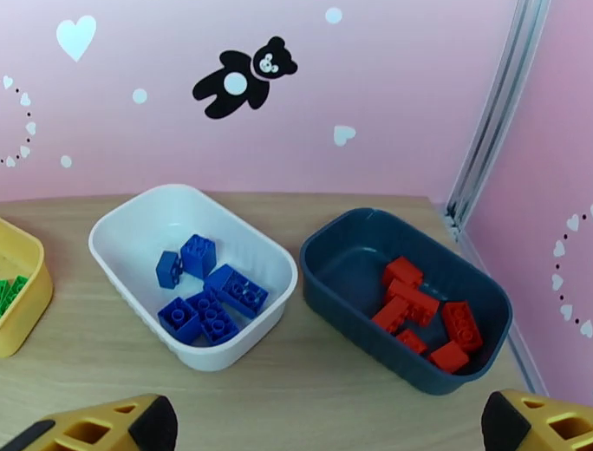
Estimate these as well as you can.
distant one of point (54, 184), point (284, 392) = point (54, 184)
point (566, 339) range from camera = 37.2 cm
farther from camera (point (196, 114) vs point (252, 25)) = point (196, 114)
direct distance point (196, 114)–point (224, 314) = 28.1 cm
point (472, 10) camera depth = 41.3 cm
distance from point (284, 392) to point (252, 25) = 43.2 cm
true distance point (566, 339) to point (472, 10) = 48.7 cm
